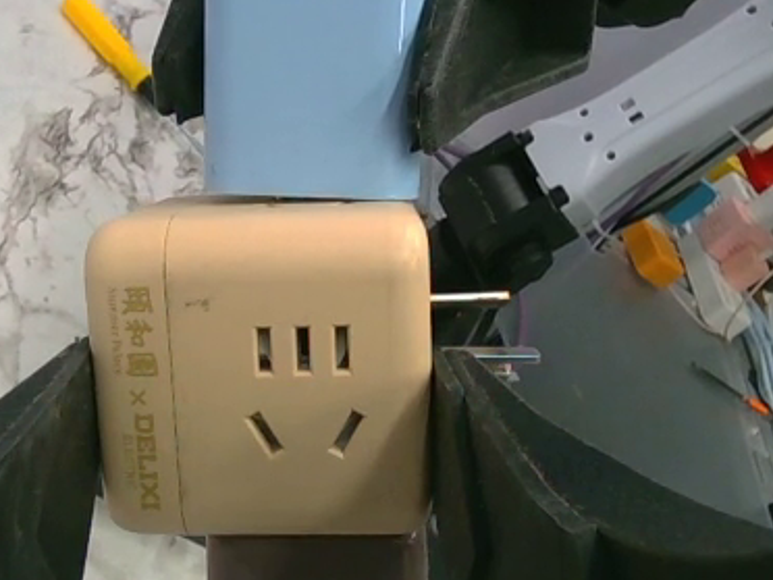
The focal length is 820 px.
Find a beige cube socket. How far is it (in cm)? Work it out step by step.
Location: (264, 331)
Edge pixels: (96, 365), (431, 365)
Span in the image = 431 - 96 = 335 px
Physical span ~ 5.5 cm
Depth = focal length * physical span / span in the image = 820 * 5.5 / 335 = 13.5 cm
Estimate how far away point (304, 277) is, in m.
0.13
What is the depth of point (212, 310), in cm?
13.2
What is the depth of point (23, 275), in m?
0.43
